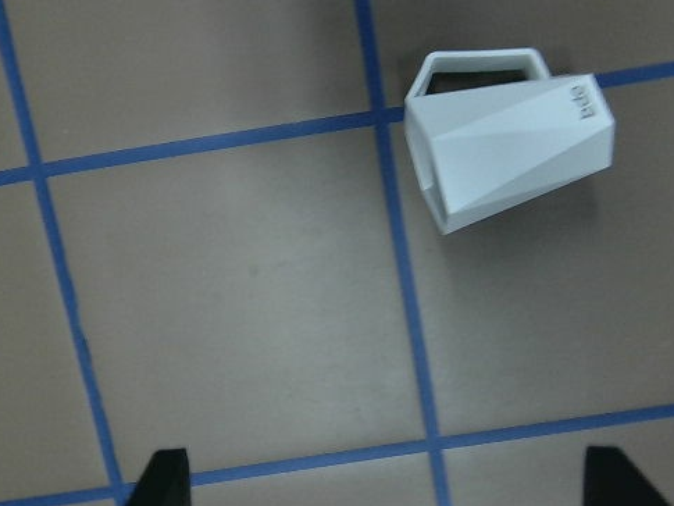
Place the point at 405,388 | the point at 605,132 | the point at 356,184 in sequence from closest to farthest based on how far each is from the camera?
the point at 605,132 < the point at 356,184 < the point at 405,388

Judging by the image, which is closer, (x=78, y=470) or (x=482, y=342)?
(x=482, y=342)

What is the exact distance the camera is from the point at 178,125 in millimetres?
429

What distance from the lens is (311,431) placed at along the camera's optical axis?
475mm

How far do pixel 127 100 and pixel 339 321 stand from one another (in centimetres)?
20.9

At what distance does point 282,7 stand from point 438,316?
23.4 cm

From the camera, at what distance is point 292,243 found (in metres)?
0.445

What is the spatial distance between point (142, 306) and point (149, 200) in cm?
7.6

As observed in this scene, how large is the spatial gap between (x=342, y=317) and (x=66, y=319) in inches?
7.74

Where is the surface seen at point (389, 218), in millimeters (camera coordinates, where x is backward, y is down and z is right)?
(-439, -23, 36)

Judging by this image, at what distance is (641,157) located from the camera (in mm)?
426

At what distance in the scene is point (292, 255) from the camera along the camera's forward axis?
0.447 m

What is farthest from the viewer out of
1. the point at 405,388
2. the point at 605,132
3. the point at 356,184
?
the point at 405,388

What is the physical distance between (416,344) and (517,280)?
8.4 cm

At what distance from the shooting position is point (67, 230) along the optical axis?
0.447m

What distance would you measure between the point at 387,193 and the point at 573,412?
208mm

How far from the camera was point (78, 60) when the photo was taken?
0.422 m

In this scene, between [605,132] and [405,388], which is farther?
[405,388]

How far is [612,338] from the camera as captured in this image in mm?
454

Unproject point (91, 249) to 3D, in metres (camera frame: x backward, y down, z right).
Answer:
(-0.450, -0.003, -0.171)

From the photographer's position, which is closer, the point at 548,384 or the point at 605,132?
the point at 605,132

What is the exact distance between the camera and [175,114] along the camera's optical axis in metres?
0.428

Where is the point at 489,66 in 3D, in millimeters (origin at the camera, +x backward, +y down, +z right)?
(-408, -120, 98)
